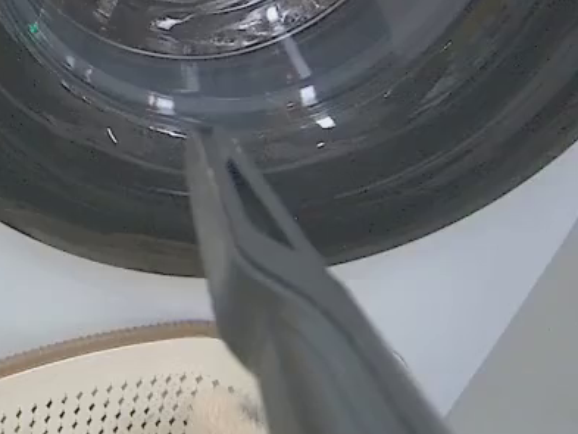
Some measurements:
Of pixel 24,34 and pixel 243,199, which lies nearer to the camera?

pixel 243,199

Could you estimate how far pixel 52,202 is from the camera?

45.2 centimetres

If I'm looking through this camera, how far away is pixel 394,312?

64.3 centimetres

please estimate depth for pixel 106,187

46.3 centimetres

